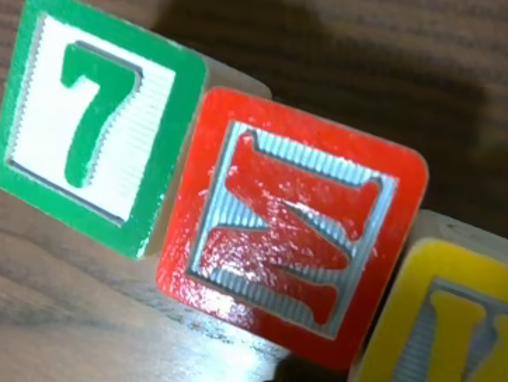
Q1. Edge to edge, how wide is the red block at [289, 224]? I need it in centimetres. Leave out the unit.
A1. 3.0

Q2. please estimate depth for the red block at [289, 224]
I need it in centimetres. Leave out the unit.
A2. 5.9

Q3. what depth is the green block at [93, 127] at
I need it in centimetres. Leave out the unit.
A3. 6.3

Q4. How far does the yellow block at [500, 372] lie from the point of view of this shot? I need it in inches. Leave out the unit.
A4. 2.2

